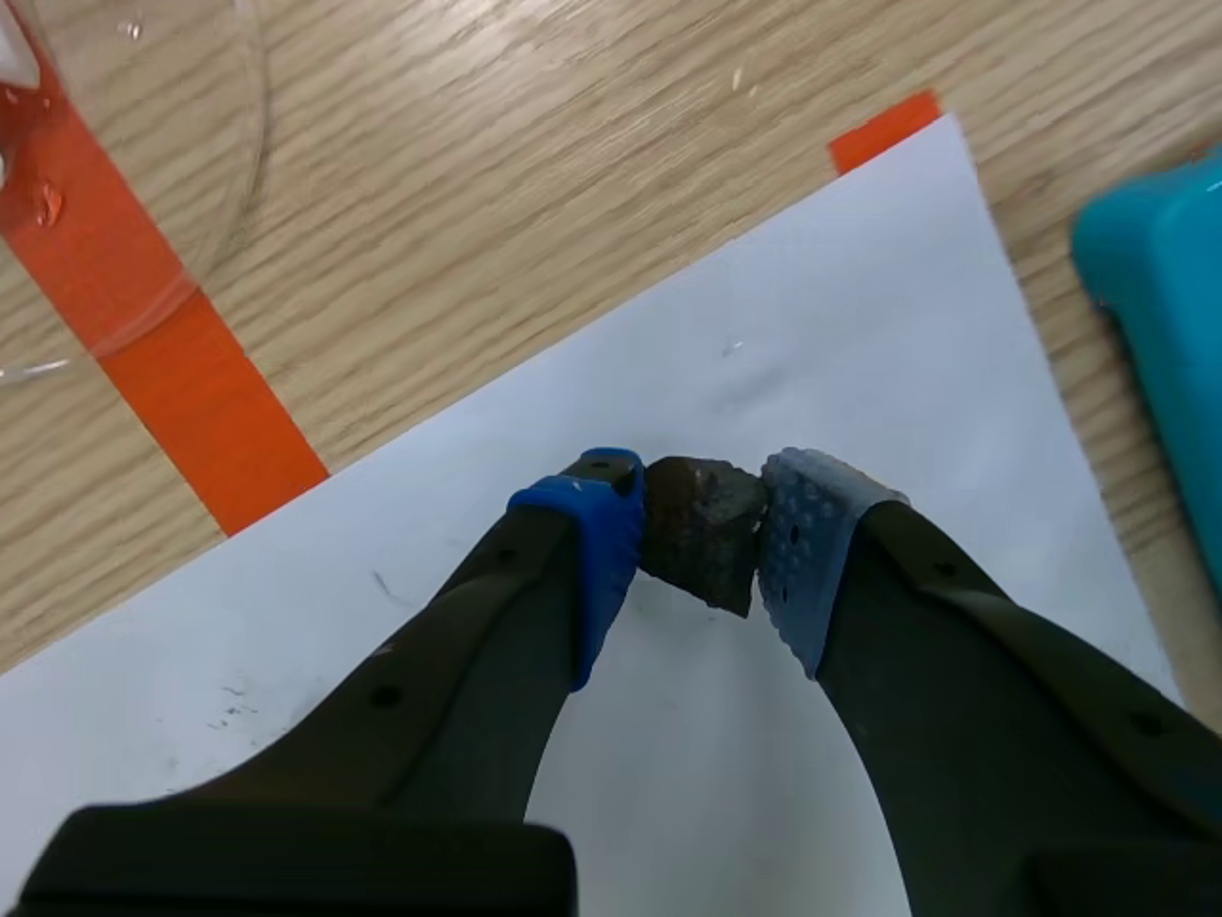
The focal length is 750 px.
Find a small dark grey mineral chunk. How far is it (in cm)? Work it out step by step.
Position in the image: (697, 541)
Opposite edges: (644, 526), (759, 542)
Size in pixels = √((759 - 644)² + (542 - 526)²) = 116 px
Actual size ≈ 2.2 cm
Depth = focal length · actual size / size in pixels = 750 · 2.2 / 116 = 14.2 cm
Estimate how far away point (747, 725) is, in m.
0.139
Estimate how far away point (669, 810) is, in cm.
14.1
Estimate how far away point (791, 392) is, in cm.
12.6
